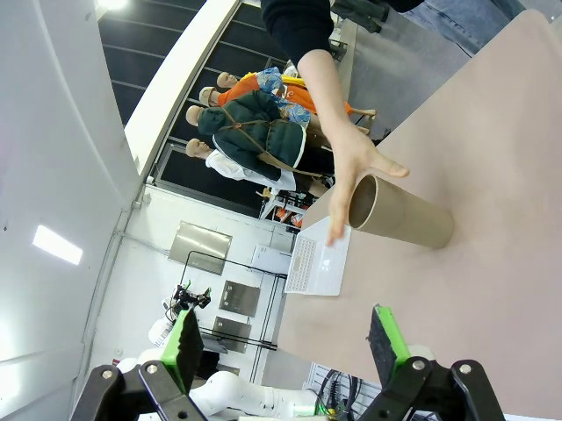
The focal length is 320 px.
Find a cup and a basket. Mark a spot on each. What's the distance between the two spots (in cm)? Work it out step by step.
Cup: at (405, 217), depth ≈ 43.8 cm
Basket: at (303, 263), depth ≈ 106.6 cm
Difference in the image plane ≈ 18.3 cm
Depth difference = 106.6 - 43.8 = 62.8 cm
Total distance = sqrt(difference in the image plane^2 + depth difference^2) = sqrt(18.3^2 + 62.8^2) = 65.4 cm
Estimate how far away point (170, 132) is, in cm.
436.3
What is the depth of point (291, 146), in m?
2.15
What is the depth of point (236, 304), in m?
4.01
